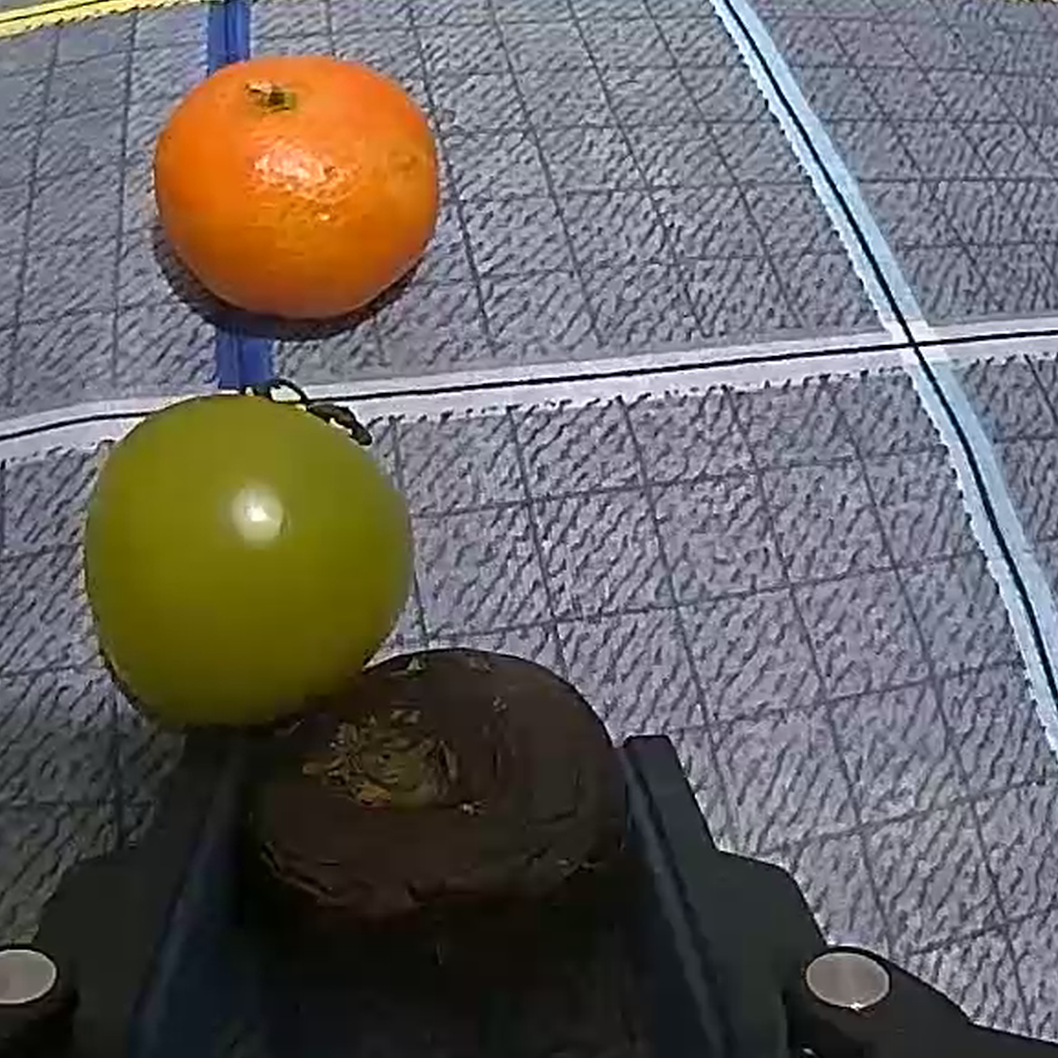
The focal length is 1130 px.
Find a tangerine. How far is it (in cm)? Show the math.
Location: (292, 169)
Opposite edges: (154, 187), (437, 187)
Span in pixels = 437 - 154 = 283 px
Real span ~ 3.9 cm
Depth = focal length * real span / span in pixels = 1130 * 3.9 / 283 = 15.6 cm
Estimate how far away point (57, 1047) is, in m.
0.070
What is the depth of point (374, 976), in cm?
11.3
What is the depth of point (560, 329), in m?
0.165
